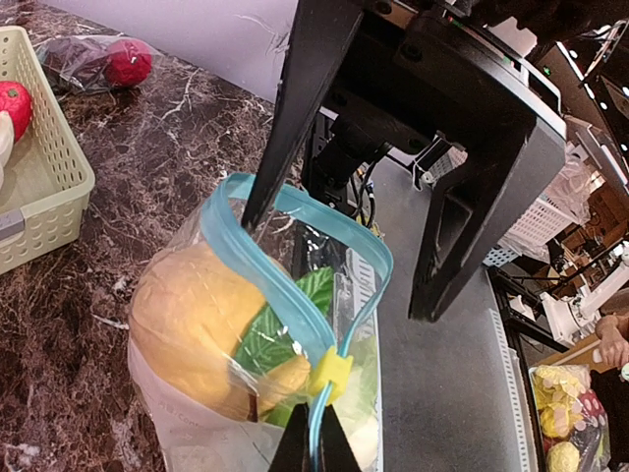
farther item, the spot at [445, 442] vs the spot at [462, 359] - the spot at [462, 359]
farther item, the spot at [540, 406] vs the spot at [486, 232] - the spot at [540, 406]
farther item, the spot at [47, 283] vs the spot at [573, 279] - the spot at [573, 279]
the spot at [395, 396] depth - 14.2in
